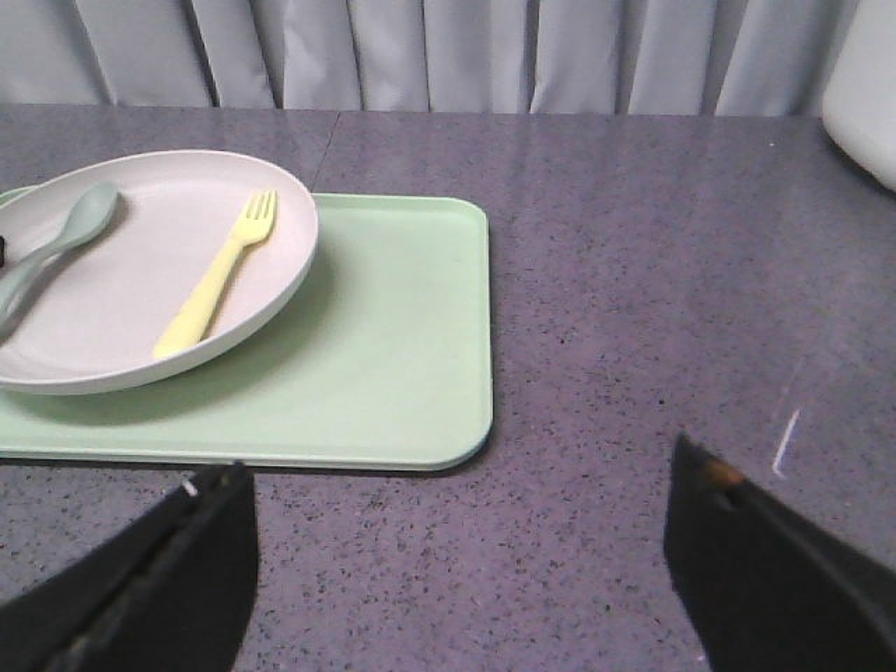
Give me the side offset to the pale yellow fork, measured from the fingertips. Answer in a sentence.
To line the gripper up with the pale yellow fork, it needs to move 0.160 m left.
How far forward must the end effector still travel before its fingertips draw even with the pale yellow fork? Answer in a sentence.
The forward offset of the pale yellow fork from the gripper's fingertips along the gripper's axis is 0.287 m.
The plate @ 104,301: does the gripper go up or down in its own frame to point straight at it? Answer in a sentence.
In gripper coordinates, the vertical direction toward the plate @ 104,301 is down.
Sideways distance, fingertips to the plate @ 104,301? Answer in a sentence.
Taken left-right from the claw, the plate @ 104,301 is located 0.222 m left.
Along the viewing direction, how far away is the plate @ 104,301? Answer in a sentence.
The estimated depth of the plate @ 104,301 from the camera is 0.443 m.
